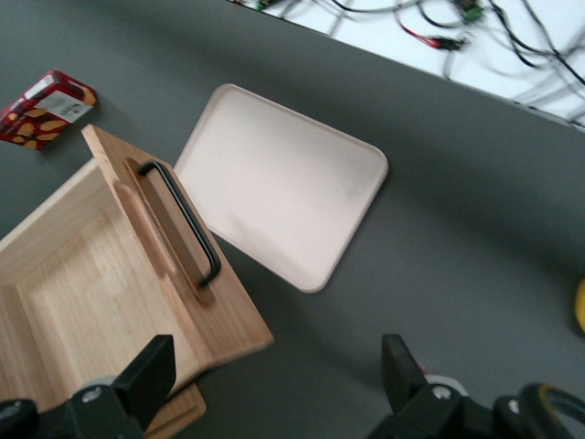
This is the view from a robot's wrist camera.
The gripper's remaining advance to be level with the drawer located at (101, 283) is 11.4 inches.
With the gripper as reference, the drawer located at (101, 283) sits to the left.
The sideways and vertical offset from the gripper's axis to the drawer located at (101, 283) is 9.6 inches to the left and 2.6 inches down.
